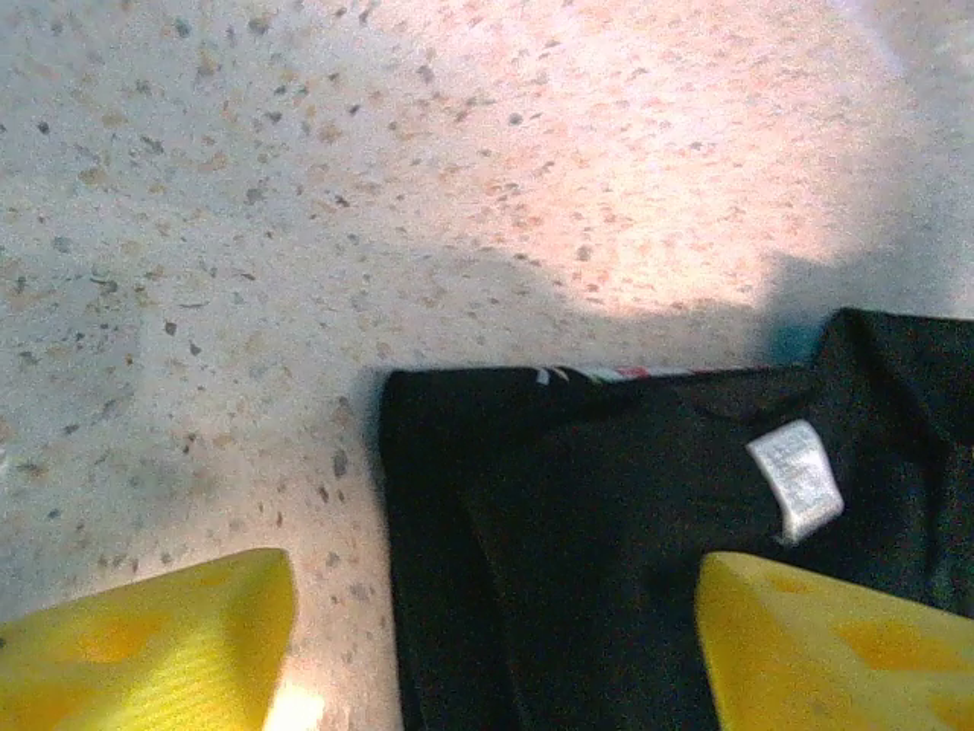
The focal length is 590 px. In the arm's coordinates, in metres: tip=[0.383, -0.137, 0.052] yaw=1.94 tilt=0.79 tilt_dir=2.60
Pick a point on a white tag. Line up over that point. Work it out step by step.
White tag: pixel (789, 456)
Where the gripper would land: (378, 524)
Offset right in the picture ~ 0.103 m
Offset up in the picture ~ 0.008 m
Picture right, in the arm's axes = (cos(yaw), sin(yaw)) = (cos(1.94), sin(1.94)) = (-0.361, 0.933)
Picture up, in the arm's axes = (-sin(yaw), cos(yaw)) = (-0.933, -0.361)
Move = offset right * picture right + offset up * picture up = 0.103 * (-0.361, 0.933) + 0.008 * (-0.933, -0.361) = (-0.045, 0.093) m
New position = tip + move = (0.383, -0.137) + (-0.045, 0.093) = (0.338, -0.044) m
Distance to move = sqrt((-0.045)**2 + 0.093**2) = 0.103 m
Already lined up (within 0.02 m)? 0.103 >= 0.02, so no
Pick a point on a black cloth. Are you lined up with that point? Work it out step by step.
Black cloth: pixel (559, 506)
Where the gripper would land: (378, 524)
Offset right in the picture ~ 0.028 m
Offset up in the picture ~ 0.005 m
Picture right, in the arm's axes = (cos(yaw), sin(yaw)) = (cos(1.94), sin(1.94)) = (-0.361, 0.933)
Picture up, in the arm's axes = (-sin(yaw), cos(yaw)) = (-0.933, -0.361)
Move = offset right * picture right + offset up * picture up = 0.028 * (-0.361, 0.933) + 0.005 * (-0.933, -0.361) = (-0.015, 0.024) m
New position = tip + move = (0.383, -0.137) + (-0.015, 0.024) = (0.368, -0.113) m
Distance to move = sqrt((-0.015)**2 + 0.024**2) = 0.028 m
Lined up (within 0.02 m)? 0.028 >= 0.02, so no
